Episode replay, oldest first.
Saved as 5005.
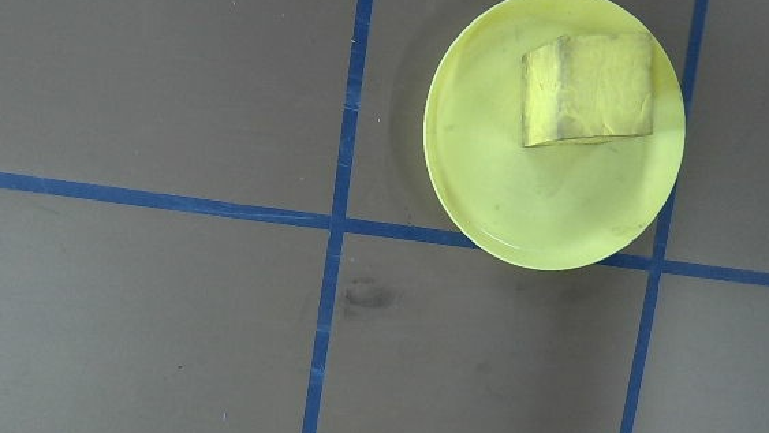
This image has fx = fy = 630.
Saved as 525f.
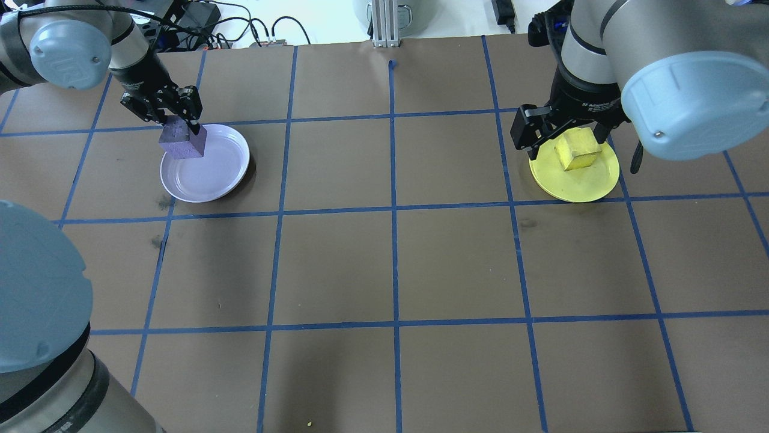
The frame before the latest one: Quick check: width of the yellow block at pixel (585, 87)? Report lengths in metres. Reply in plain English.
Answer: I'd estimate 0.083 m.
